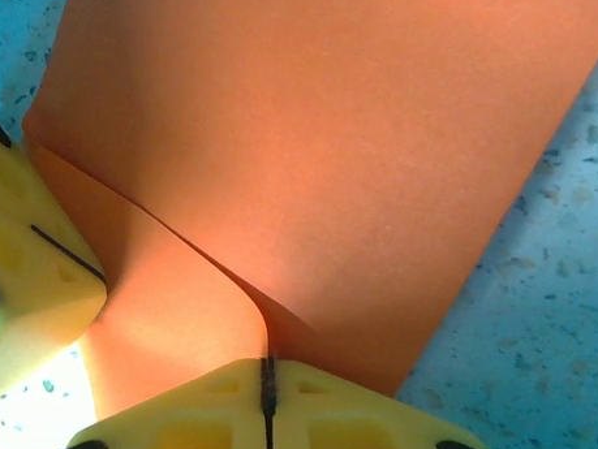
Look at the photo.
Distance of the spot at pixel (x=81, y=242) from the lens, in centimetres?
10.3 cm
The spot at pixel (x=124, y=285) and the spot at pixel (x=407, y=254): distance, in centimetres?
5.8 cm
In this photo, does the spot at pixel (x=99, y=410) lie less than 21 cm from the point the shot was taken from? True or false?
true
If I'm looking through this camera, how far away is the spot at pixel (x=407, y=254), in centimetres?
8.5 cm
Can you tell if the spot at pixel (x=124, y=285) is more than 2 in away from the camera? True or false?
true
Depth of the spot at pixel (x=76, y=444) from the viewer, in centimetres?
6.2 cm
